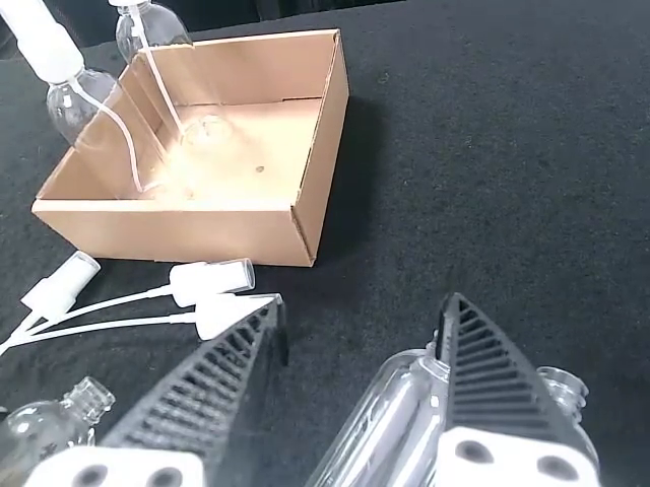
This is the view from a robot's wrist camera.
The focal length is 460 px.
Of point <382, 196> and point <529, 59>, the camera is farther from point <529, 59>.
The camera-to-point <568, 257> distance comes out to 10.4 inches.
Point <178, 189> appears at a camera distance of 13.9 inches.
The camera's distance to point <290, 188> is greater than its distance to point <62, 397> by 2.7 inches.
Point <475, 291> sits 10.3 inches from the camera.
